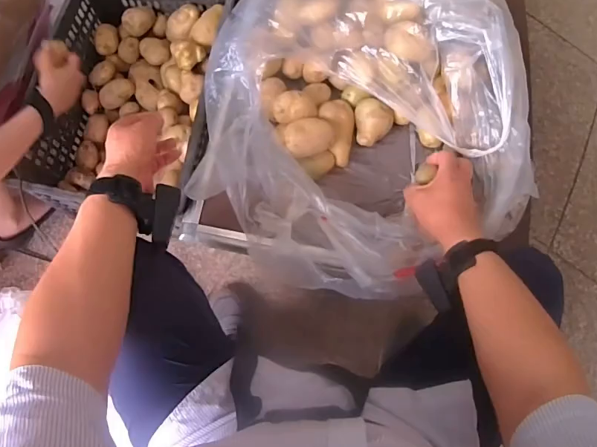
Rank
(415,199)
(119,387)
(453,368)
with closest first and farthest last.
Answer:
(119,387) < (415,199) < (453,368)

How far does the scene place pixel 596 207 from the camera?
1020mm

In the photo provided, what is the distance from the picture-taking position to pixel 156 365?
0.456 meters

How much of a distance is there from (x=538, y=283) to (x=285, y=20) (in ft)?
1.803

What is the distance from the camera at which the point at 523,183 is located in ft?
2.129

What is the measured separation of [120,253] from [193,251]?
520mm

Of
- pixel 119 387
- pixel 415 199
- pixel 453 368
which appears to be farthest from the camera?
pixel 453 368

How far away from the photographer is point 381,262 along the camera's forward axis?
2.025ft

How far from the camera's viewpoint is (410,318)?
0.886 meters

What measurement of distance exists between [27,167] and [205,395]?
53.9cm

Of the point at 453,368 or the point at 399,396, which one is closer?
the point at 399,396

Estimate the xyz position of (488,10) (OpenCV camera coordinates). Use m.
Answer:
(0.283, -0.307, 0.580)

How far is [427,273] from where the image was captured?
546 millimetres

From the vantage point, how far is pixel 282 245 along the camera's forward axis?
0.609 metres

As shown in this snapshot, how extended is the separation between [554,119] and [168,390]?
3.662ft

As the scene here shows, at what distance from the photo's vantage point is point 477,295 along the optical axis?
465mm

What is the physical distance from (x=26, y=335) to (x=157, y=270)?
17.4 centimetres

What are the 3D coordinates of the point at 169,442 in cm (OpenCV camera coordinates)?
(-14.2, 25.2, 46.1)

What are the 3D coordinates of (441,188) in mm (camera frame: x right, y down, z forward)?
(185, -43, 571)

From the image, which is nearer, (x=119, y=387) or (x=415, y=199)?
(x=119, y=387)

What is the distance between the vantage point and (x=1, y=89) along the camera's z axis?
2.457 ft

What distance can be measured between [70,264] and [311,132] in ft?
1.232
